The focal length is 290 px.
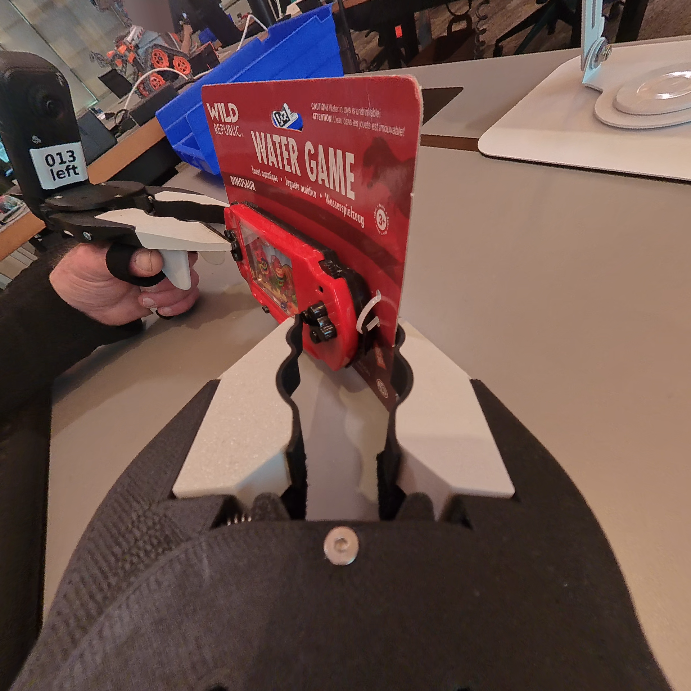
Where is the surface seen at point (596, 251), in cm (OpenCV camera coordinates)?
(15.8, -5.9, 18.2)

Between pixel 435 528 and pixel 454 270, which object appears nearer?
pixel 435 528

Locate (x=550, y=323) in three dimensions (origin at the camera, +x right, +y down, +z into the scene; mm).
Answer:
(120, -13, 171)

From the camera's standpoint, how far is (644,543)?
0.369 ft

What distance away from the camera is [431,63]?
5.993 feet

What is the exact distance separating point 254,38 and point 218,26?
2150mm

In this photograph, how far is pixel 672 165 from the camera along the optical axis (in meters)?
0.190

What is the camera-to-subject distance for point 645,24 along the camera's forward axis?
1.581m

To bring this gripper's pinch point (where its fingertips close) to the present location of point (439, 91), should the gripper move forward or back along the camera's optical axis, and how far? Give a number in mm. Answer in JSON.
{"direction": "forward", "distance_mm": 226}

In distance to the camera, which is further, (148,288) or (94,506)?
(148,288)

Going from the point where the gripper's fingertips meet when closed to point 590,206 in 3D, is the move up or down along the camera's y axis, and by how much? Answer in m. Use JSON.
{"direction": "up", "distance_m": 0.082}

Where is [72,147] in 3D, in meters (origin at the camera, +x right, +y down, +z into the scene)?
(-0.217, -0.157, 0.230)

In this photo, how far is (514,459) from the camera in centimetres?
6.8

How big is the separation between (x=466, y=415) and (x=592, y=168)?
0.835ft

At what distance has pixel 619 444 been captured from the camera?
0.131 metres

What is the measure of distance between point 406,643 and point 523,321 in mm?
179

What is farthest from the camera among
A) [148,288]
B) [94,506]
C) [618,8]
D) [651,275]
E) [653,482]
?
[618,8]

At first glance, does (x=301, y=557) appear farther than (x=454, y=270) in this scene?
No

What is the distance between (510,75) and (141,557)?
502 mm

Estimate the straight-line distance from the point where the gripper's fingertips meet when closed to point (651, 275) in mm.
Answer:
173

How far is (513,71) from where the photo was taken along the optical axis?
336mm

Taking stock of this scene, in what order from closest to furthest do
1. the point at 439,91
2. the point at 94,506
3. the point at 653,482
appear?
the point at 653,482 → the point at 94,506 → the point at 439,91

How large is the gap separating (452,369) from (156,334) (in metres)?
0.343

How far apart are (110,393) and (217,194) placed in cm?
35.6

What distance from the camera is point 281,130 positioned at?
13.3cm

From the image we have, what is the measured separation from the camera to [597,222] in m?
0.193

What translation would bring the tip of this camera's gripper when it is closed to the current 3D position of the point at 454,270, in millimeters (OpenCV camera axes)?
(82, -42, 65)
